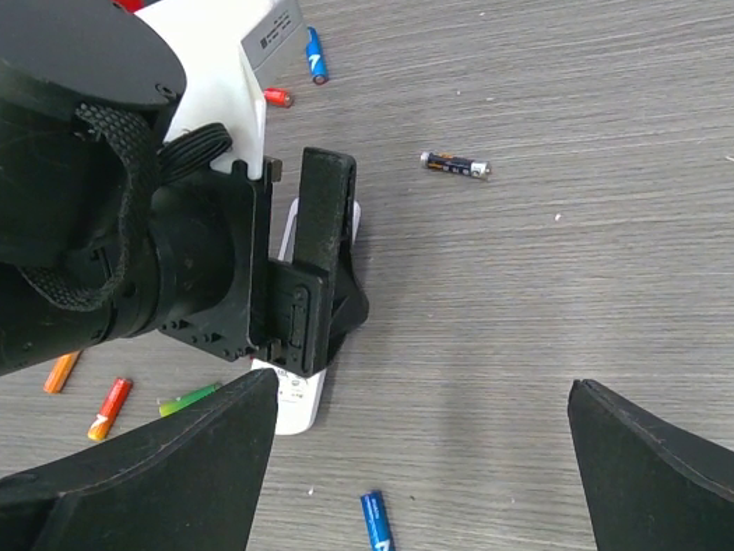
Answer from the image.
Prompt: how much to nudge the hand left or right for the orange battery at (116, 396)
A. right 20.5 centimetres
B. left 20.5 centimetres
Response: B. left 20.5 centimetres

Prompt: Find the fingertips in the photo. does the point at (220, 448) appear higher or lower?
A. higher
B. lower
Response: B. lower

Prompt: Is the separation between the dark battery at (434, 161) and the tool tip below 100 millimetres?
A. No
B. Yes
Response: A. No

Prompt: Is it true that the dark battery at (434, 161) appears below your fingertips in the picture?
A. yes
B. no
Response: B. no

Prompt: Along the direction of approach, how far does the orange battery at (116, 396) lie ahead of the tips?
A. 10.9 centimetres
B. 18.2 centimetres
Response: A. 10.9 centimetres

